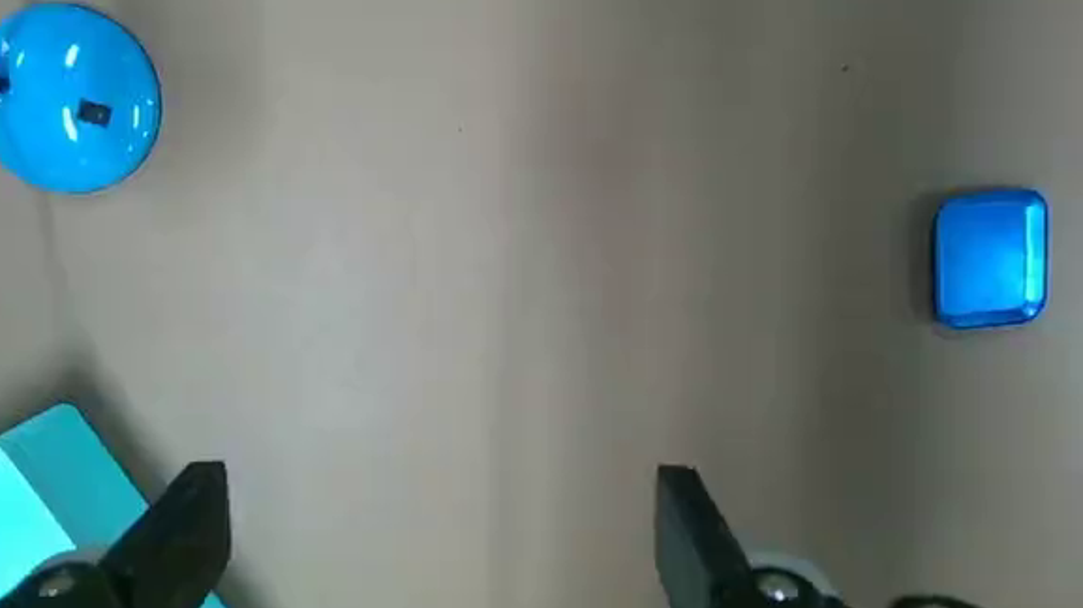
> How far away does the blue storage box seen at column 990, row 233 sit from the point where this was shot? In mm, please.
559 mm.
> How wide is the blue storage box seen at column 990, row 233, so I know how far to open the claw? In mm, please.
81 mm.
